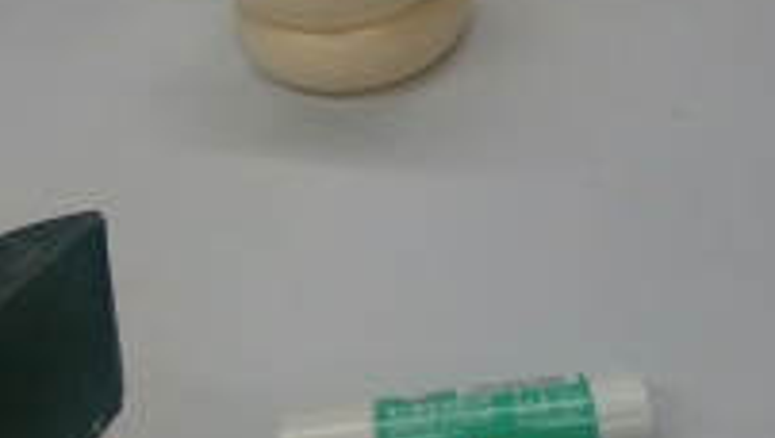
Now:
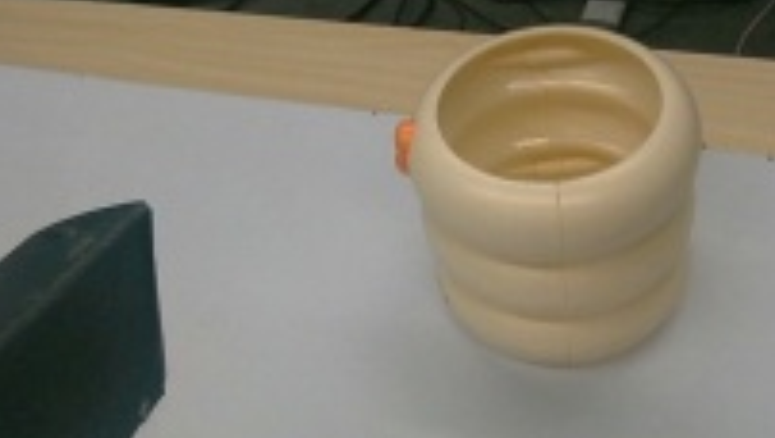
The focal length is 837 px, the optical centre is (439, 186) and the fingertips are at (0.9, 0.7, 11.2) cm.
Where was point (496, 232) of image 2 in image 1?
out of view
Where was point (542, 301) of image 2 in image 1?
[314, 3]
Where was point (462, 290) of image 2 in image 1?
[248, 18]
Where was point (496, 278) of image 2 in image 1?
out of view
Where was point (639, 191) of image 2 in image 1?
out of view
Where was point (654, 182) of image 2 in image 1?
out of view
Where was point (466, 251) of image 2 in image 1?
out of view
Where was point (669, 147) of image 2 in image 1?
out of view
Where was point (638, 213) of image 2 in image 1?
out of view
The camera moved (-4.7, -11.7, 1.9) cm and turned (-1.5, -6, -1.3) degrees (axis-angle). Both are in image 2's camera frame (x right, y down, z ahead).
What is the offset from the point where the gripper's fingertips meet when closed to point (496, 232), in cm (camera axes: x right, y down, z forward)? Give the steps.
Match in image 1: out of view, so can't triangulate
Depth ≈ 26.8 cm
Right of the camera = (x − centre x) × depth ÷ focal length = (496 − 439) × 26.8 ÷ 837 = 1.8 cm
Down from the camera = (y − centre y) × depth ÷ focal length = (232 − 186) × 26.8 ÷ 837 = 1.5 cm
Offset = (right, down, depth) − fingertips = (1.8, 1.5, 26.8) − (0.9, 0.7, 11.2) = (0.9, 0.8, 15.6) cm
Between the fingers? no
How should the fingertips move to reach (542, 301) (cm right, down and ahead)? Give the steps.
Match in image 1: (314, 3)
Lens distortion: small
Without the rotation = (314, 3) rotated by (1.5, 6, 1.3) degrees = (406, -20)
Shift in y = -20 − 301 = -321 px
Pixels from centre = -20 − 186 = -206 px
Depth = (focal length × move down − pixels from centre × move ahead) ÷ shift = (837 × (-11.7) − (-206) × 1.9) ÷ (-321) = (-9792.9 − (-391.4)) ÷ (-321) = -9401.5 ÷ (-321) = 29.3 cm
Right of the camera = (x − centre x) × depth ÷ focal length = (542 − 439) × 29.3 ÷ 837 = 3.6 cm
Down from the camera = (y − centre y) × depth ÷ focal length = (301 − 186) × 29.3 ÷ 837 = 4.0 cm
Offset = (right, down, depth) − fingertips = (3.6, 4.0, 29.3) − (0.9, 0.7, 11.2) = (2.7, 3.3, 18.1) cm
Between the fingers? no
